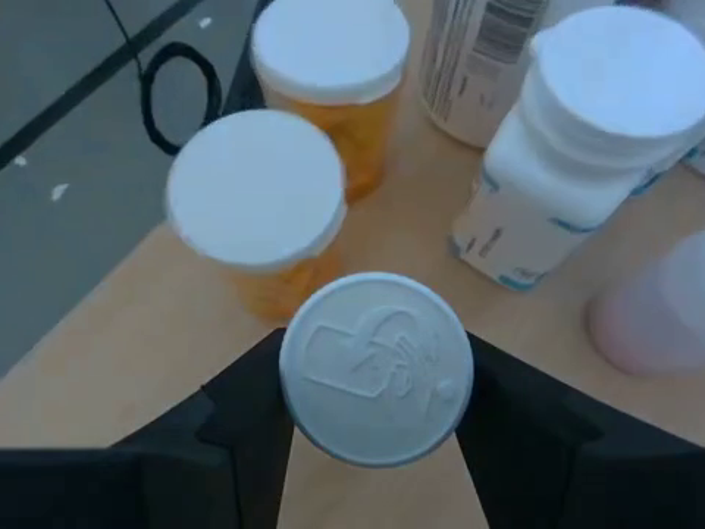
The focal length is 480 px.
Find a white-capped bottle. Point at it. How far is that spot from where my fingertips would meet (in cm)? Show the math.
Where the fingertips would meet: pixel (371, 352), depth ≈ 11.0 cm
White-capped bottle: pixel (376, 366), depth ≈ 7.9 cm
Ahead = object depth - fingertip depth = 7.9 - 11.0 = -3.1 cm
Right of the fingertips ≈ -0.2 cm
Down from the fingertips ≈ -0.3 cm
Distance = √(ahead² + right² + down²) = √((-3.1)² + (-0.2)² + (-0.3)²) = 3.1 cm
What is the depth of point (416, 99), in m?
0.200
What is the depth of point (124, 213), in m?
1.314
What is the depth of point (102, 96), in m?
1.469
